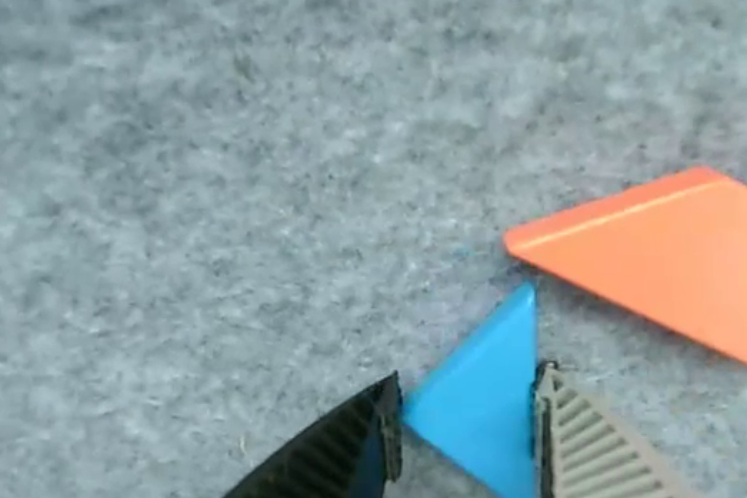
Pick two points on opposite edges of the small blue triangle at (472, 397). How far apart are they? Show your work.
True size ≈ 2.3 cm
Edge pixels: (409, 397), (532, 398)
Size in pixels = √((532 − 409)² + (398 − 397)²) = 123 px
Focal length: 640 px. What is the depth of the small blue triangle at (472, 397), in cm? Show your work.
Distance = focal length × true size / size in pixels = 640 × 2.3 / 123 = 12.0 cm
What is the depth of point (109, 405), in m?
0.128
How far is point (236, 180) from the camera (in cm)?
10.9
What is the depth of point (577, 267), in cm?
10.3
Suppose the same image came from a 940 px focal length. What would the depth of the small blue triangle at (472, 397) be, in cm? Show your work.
Distance = focal length × true size / size in pixels = 940 × 2.3 / 123 = 17.6 cm
